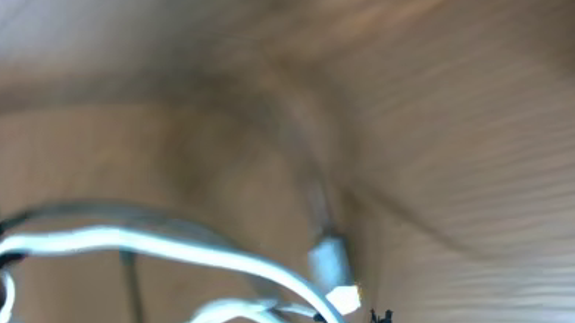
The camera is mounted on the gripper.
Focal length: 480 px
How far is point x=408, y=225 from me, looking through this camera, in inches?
about 8.6 inches
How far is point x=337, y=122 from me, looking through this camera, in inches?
about 9.8 inches
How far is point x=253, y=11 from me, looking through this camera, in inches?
about 11.6 inches
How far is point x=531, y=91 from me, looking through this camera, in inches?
about 6.9 inches
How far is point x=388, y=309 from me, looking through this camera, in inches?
about 8.9 inches
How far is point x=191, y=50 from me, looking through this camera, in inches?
about 13.5 inches
